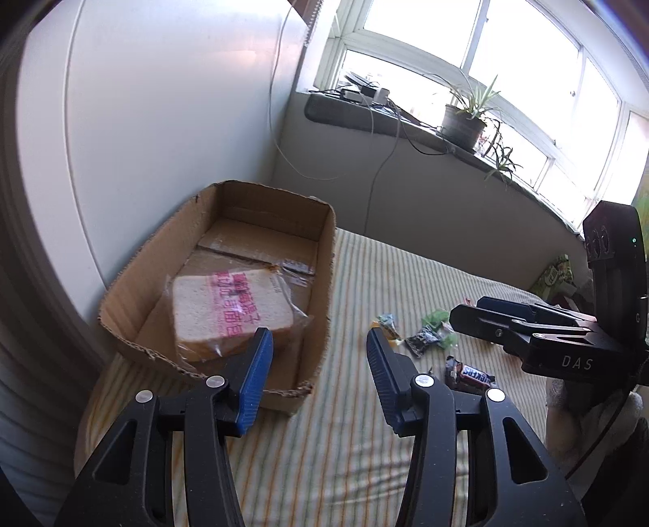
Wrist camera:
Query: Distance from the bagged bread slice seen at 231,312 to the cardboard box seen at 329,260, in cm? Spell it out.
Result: Eleven centimetres.
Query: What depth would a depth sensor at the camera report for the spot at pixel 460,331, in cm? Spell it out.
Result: Fourteen centimetres.
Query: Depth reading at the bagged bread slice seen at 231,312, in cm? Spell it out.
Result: Nineteen centimetres.
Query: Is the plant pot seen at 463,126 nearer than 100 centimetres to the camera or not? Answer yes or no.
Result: Yes.
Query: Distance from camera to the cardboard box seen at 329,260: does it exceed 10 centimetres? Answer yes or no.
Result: Yes.
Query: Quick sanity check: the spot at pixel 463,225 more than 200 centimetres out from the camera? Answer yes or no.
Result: No.
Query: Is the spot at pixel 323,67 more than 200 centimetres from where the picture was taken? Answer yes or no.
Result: No.
